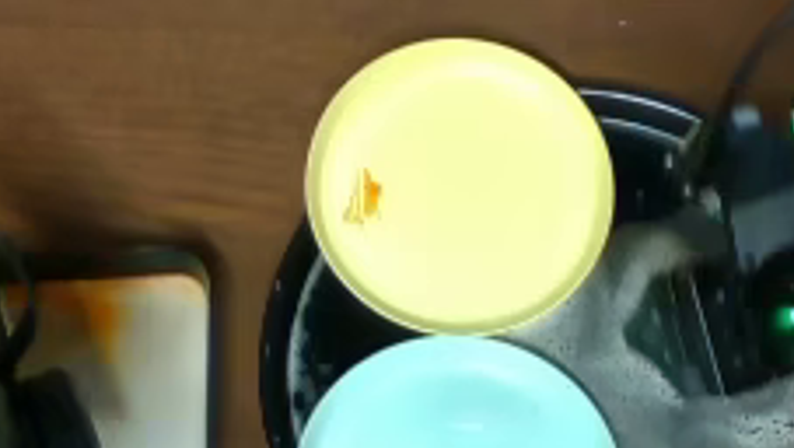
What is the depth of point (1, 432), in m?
0.692
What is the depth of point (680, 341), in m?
0.765
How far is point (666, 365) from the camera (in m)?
0.797
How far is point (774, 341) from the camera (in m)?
0.741
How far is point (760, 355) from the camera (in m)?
0.755
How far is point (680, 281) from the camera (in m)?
0.753
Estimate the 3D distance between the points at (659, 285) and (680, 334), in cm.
2.6
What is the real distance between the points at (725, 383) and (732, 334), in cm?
2.3
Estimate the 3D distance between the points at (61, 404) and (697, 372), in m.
0.324
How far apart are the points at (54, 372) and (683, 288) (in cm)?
32.5
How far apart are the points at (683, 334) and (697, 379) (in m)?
0.025
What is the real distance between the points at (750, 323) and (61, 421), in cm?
35.2
